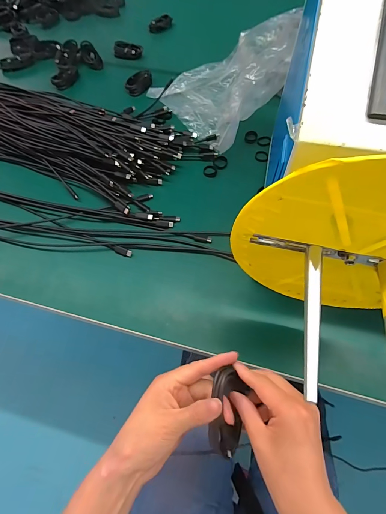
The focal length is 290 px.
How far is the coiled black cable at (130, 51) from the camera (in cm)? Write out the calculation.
Edge pixels: (113, 48), (142, 53)
True span ~ 7.5 cm
Apparent span = sqrt((142 - 113)**2 + (53 - 48)**2) = 29 px
Depth = focal length * true span / apparent span = 290 * 7.5 / 29 = 75.0 cm
